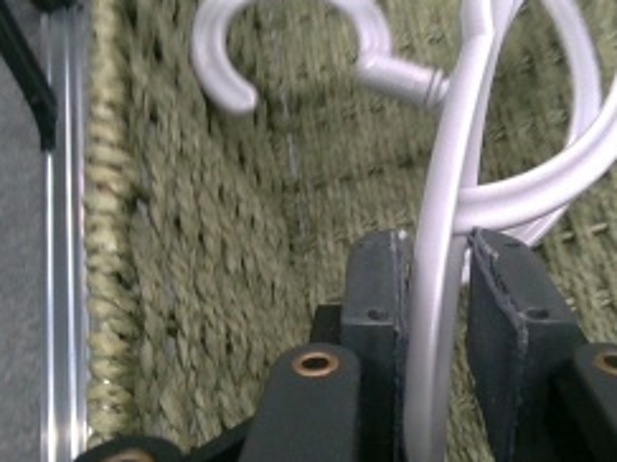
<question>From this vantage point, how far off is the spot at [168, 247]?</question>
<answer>about 12.0 centimeters</answer>
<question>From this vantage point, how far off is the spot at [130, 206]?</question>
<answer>about 10.9 centimeters</answer>
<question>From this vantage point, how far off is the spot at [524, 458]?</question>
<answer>about 7.6 centimeters</answer>
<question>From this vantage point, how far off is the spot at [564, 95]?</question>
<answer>about 20.5 centimeters</answer>
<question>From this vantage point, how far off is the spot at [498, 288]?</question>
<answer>about 8.3 centimeters</answer>
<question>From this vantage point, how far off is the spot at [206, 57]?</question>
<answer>about 17.4 centimeters</answer>
